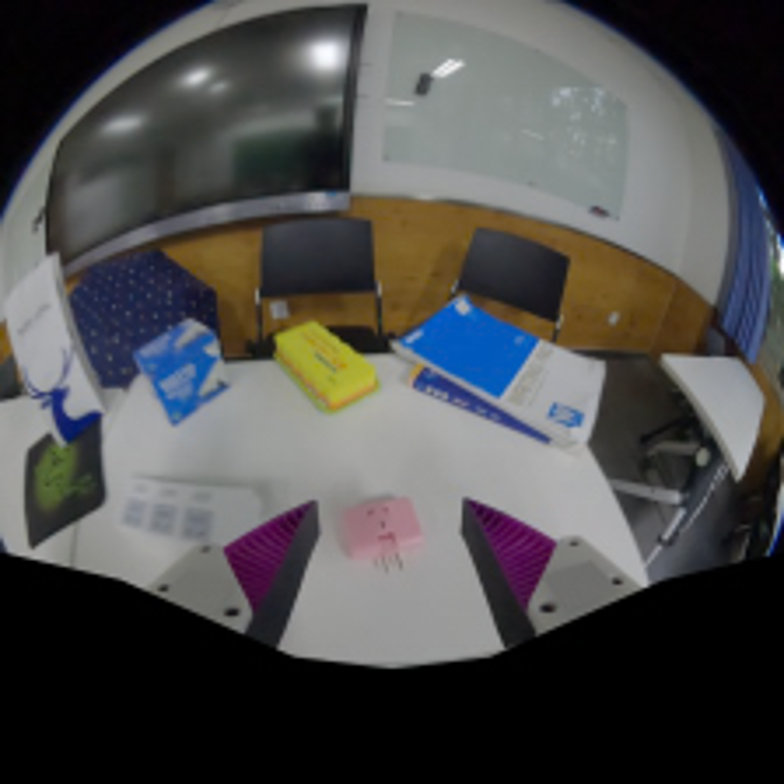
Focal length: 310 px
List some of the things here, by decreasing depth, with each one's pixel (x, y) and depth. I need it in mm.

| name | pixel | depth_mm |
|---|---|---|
| black chair | [505, 267] | 1107 |
| black chair | [327, 253] | 1026 |
| blue and white book | [421, 379] | 421 |
| blue and white book | [554, 390] | 409 |
| yellow box | [330, 369] | 384 |
| white folding table | [260, 432] | 347 |
| blue box | [183, 365] | 317 |
| pink power adapter | [369, 530] | 249 |

